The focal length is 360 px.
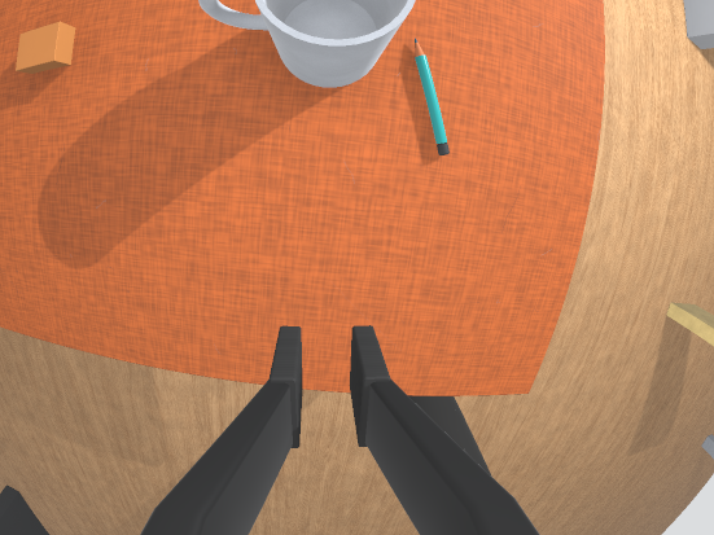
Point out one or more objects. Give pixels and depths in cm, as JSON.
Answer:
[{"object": "pen", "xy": [432, 100], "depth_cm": 22.2}, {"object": "block", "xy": [46, 48], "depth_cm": 15.9}]

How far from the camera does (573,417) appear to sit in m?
1.207

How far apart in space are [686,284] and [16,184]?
192.0 centimetres

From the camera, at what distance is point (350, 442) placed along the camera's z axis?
1105 millimetres

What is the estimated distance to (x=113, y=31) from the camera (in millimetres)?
184

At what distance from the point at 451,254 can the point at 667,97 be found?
130.6cm

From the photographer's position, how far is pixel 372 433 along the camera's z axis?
95 millimetres

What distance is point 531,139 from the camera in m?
0.244

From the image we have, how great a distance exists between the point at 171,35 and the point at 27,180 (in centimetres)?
17.9

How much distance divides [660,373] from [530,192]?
67.51 inches

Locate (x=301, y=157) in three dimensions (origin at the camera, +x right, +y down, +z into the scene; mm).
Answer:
(-37, -75, 234)

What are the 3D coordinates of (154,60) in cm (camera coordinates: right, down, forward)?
(-14.1, -14.9, 19.8)

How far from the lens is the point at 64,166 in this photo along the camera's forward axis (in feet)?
0.694

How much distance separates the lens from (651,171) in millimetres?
906

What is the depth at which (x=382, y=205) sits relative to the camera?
0.250 metres
